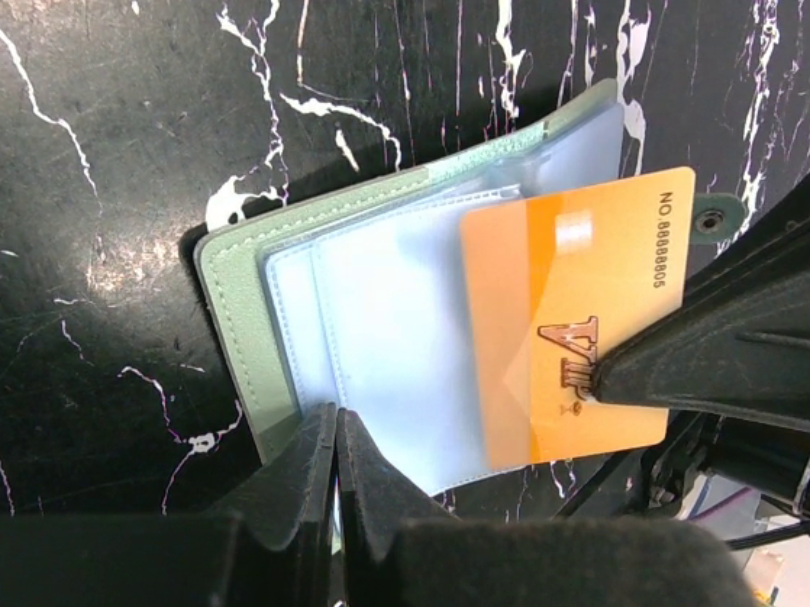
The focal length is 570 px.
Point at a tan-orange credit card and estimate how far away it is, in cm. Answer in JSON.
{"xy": [570, 271], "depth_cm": 13.9}
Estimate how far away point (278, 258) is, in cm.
12.5
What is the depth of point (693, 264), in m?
0.30
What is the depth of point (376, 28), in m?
0.13
